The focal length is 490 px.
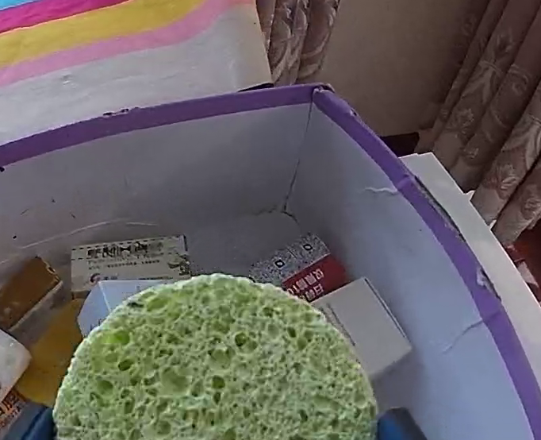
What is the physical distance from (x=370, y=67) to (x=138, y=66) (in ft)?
2.261

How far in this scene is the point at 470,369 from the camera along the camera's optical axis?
216 mm

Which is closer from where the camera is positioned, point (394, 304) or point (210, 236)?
point (394, 304)

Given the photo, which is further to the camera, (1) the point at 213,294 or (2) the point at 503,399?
(2) the point at 503,399

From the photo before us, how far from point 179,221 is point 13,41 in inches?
6.69

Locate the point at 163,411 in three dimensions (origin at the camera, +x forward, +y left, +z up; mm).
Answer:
(104, 24, -44)

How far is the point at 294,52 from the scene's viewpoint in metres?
0.743

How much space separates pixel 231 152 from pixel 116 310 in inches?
7.25

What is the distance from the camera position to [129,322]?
11.1cm

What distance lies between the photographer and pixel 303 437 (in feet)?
0.348

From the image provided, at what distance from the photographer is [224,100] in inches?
10.01

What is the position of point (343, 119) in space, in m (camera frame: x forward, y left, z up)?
(0.260, -0.040, 0.055)

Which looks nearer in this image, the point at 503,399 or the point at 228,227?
the point at 503,399

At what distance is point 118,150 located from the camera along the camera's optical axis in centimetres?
24.8

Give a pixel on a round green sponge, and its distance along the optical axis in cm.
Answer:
[216,432], 10.3 cm

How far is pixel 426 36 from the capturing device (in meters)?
0.859

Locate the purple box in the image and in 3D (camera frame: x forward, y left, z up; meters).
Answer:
(442,245), at (0.226, -0.083, -0.011)

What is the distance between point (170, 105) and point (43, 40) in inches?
4.75

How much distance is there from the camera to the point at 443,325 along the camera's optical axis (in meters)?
0.232
